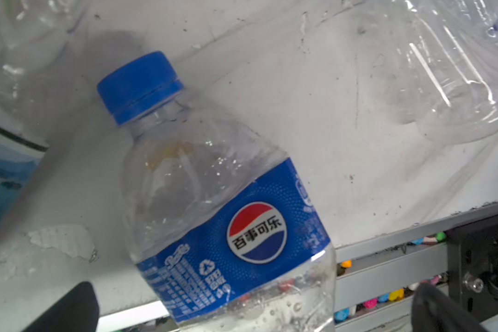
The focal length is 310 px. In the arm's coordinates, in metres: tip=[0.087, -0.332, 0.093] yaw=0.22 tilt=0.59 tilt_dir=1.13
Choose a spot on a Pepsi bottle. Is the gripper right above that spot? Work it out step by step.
Pepsi bottle: pixel (225, 225)
Spot straight below the gripper: (214, 247)
Error right in the picture ≈ 0.005 m
Error up in the picture ≈ 0.009 m
Picture right, in the arm's axes = (cos(yaw), sin(yaw)) = (cos(0.22), sin(0.22)) = (0.976, 0.218)
Picture up, in the arm's axes = (-sin(yaw), cos(yaw)) = (-0.218, 0.976)
Move = error right × picture right + error up × picture up = 0.005 × (0.976, 0.218) + 0.009 × (-0.218, 0.976) = (0.003, 0.010) m
Goal = tip + move = (0.087, -0.332) + (0.003, 0.010) = (0.090, -0.322) m
Distance to move = √(0.003² + 0.010²) = 0.010 m
Lined up (within 0.02 m)? 0.010 < 0.02, so yes
